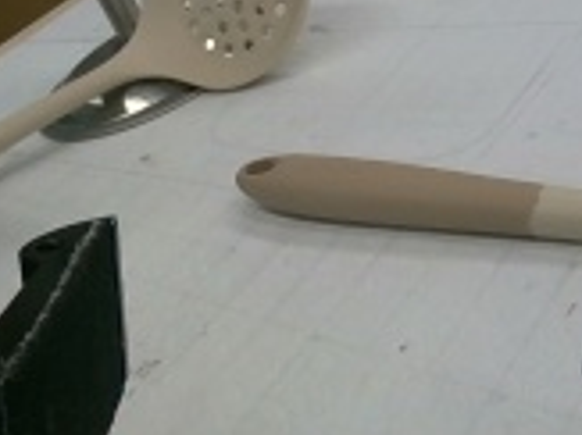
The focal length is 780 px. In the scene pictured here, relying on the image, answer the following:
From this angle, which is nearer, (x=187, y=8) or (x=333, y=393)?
(x=333, y=393)

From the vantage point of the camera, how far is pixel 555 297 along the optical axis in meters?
0.20

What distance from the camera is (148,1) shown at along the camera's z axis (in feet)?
1.35

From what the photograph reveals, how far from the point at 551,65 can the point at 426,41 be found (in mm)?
71

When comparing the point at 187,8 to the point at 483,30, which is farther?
the point at 187,8

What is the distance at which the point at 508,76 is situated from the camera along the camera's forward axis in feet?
0.99

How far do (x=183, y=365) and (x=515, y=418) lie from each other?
0.10 metres

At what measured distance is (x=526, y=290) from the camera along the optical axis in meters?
0.21

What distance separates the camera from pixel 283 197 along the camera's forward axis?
267 millimetres

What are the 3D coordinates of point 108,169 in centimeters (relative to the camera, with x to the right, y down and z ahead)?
(-8.7, -2.3, 37.1)

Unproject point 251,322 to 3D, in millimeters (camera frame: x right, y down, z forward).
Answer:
(-12, 33, 242)

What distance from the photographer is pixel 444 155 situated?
275 millimetres

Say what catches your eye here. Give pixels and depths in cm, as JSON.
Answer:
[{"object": "slotted spatula", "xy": [415, 194], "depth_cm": 23.6}]

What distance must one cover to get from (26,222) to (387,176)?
19.2cm

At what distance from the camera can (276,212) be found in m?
0.28

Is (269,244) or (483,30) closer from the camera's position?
(269,244)

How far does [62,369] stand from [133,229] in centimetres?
23.7

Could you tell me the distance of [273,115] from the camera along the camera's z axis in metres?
0.35
